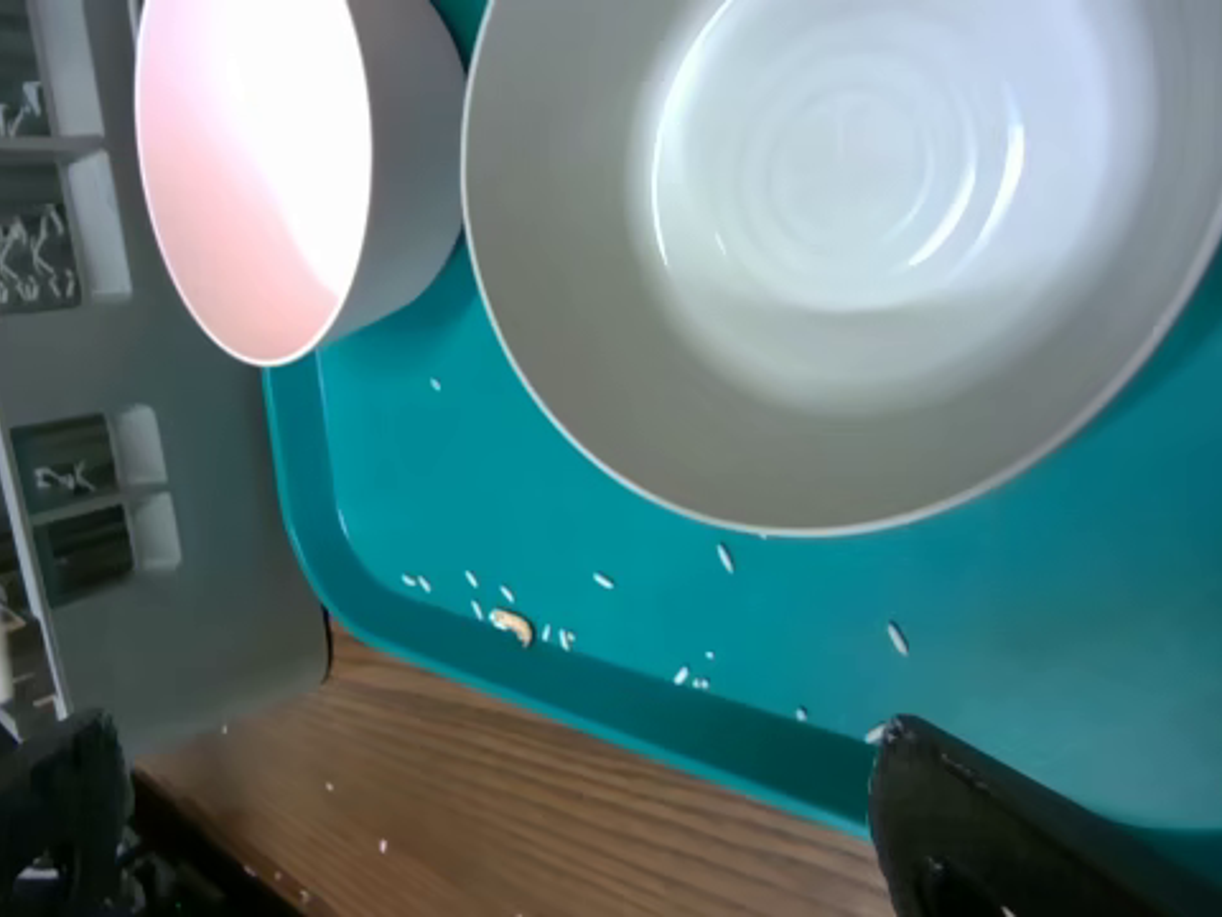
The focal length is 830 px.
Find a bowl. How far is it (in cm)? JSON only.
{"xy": [849, 215], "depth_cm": 16.2}
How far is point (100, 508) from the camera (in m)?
0.27
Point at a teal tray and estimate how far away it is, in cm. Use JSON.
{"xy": [1088, 597], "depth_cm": 15.1}
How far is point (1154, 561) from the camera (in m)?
0.14
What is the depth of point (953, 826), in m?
0.08
